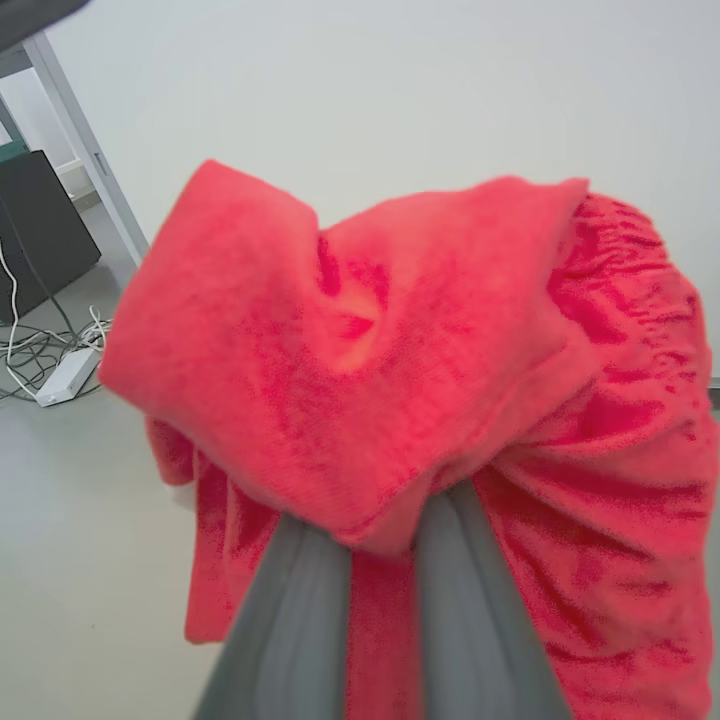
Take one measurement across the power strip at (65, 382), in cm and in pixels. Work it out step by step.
True size ≈ 18.6 cm
Endpoints: (47, 406), (91, 348)
Apparent size = sqrt((91 - 47)^2 + (406 - 348)^2) = 73 px
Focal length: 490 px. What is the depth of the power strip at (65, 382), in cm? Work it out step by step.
Depth = focal length * true size / apparent size = 490 * 18.6 / 73 = 124.8 cm
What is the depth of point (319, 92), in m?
0.59
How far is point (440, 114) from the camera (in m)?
0.56
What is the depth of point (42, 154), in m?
1.66
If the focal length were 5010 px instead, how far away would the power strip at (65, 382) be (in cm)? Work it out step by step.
Depth = focal length * true size / apparent size = 5010 * 18.6 / 73 = 1276.5 cm
